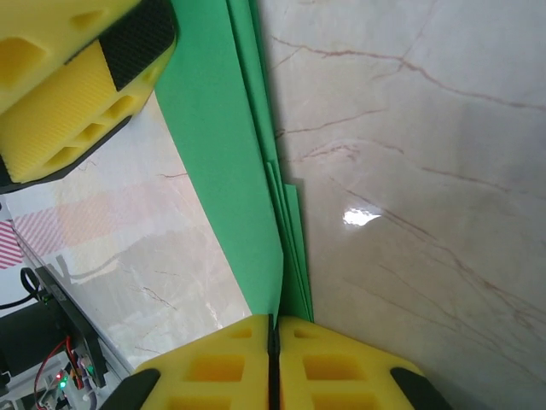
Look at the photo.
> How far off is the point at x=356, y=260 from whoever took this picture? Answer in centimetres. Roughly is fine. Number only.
7
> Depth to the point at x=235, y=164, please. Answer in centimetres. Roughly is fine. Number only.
8
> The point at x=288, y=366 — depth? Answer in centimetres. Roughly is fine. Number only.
6
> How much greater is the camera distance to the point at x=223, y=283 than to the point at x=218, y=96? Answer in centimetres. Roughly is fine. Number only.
3
